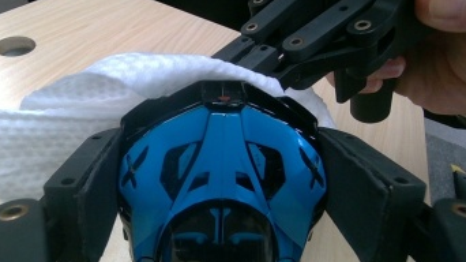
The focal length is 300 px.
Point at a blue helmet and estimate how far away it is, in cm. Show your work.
Location: (221, 175)
Edge pixels: (119, 187), (324, 185)
Size in the image = √((324 − 119)² + (187 − 185)²) = 205 px
Real size ≈ 5.8 cm
Depth = focal length × real size ÷ size in the image = 300 × 5.8 ÷ 205 = 8.5 cm
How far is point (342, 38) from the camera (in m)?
0.110
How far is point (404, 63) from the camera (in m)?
0.147
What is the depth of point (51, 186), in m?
0.064
